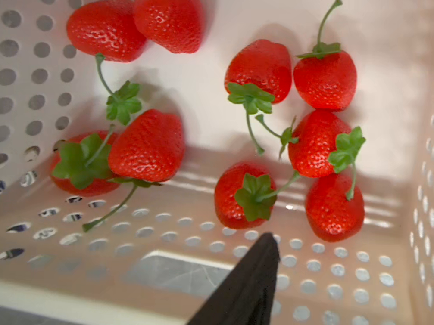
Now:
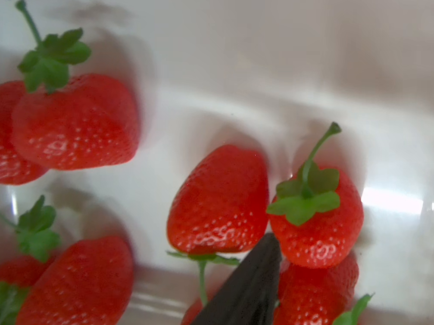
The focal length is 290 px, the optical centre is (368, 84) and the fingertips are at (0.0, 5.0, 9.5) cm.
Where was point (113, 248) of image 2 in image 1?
[174, 121]
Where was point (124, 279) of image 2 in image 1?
[180, 146]
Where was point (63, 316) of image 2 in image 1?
[144, 147]
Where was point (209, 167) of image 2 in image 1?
[253, 48]
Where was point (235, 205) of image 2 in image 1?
[270, 69]
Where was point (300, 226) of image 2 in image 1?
[314, 64]
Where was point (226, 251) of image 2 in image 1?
[265, 90]
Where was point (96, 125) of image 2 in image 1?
[182, 17]
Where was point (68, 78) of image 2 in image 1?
out of view
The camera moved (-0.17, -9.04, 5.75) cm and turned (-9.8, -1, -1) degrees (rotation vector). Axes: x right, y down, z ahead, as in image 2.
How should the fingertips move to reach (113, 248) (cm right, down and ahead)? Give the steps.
Match in image 1: (174, 121)
Lens distortion: small
Corrected for the turn = (174, 121) rotated by (9.8, 1, 1) degrees = (182, 68)
Parallax in y = 68 - 248 = -180 px
Pixels from centre = 68 - 84 = -16 px
Depth = (focal length × move down - pixels from centre × move ahead) / parallax = (290 × (-9.04) - (-16) × 5.75) / (-180) = (-2621.6 - (-92)) / (-180) = -2529.6 / (-180) = 14.1 cm
Right of the camera ≈ -12.4 cm
Down from the camera ≈ 7.5 cm
From the fingertips = (right, down, depth) - fingertips = (-12.4, 7.5, 14.1) - (0.0, 5.0, 9.5) = (-12.4, 2.5, 4.6) cm
Would closing now pinch that exact spot? no
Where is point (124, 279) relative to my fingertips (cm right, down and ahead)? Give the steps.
Match in image 1: (180, 146)
Lens distortion: small
Corrected for the turn = (180, 146) rotated by (9.8, 1, 1) degrees = (190, 92)
Parallax in y = 92 - 279 = -187 px
Pixels from centre = 92 - 84 = 8 px
Depth = (focal length × move down - pixels from centre × move ahead) / parallax = (290 × (-9.04) - 8 × 5.75) / (-187) = (-2621.6 - 46) / (-187) = -2667.6 / (-187) = 14.3 cm
Right of the camera ≈ -12.0 cm
Down from the camera ≈ 9.0 cm
From the fingertips = (right, down, depth) - fingertips = (-12.0, 9.0, 14.3) - (0.0, 5.0, 9.5) = (-12.0, 4.0, 4.8) cm
Would closing now pinch that exact spot? no
